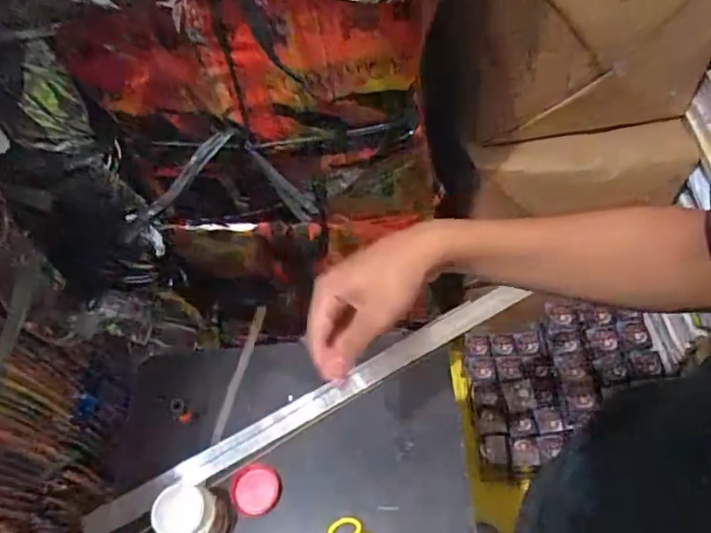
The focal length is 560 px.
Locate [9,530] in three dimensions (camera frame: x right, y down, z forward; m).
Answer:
(-0.370, 0.282, 0.626)

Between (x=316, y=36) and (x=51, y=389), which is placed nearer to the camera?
(x=316, y=36)

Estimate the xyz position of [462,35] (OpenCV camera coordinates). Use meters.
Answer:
(0.140, -0.300, 0.707)

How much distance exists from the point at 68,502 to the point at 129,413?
13.3cm

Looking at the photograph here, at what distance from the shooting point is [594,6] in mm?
696

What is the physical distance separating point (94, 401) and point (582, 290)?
64.7cm

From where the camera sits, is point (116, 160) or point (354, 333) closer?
point (354, 333)

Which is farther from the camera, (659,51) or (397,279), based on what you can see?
(659,51)

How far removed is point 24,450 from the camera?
66.4 cm

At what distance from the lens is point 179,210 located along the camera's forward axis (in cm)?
78.1

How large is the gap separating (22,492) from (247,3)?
58.4cm

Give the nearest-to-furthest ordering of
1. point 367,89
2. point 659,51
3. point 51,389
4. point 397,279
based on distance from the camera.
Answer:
point 397,279, point 367,89, point 51,389, point 659,51

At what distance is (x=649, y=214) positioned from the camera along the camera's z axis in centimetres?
42.5

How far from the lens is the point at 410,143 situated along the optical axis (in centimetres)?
67.2

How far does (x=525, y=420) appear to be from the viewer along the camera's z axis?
49.00 inches

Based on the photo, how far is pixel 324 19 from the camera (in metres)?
0.51

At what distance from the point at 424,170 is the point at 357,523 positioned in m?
0.42

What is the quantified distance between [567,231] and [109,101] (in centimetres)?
47.3

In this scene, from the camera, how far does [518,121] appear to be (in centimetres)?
87.1

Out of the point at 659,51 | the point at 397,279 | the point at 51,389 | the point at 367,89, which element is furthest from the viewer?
the point at 659,51

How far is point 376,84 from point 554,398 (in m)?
0.85

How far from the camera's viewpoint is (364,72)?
0.56 metres

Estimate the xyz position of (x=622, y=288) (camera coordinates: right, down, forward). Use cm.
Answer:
(20.6, 1.6, 42.6)
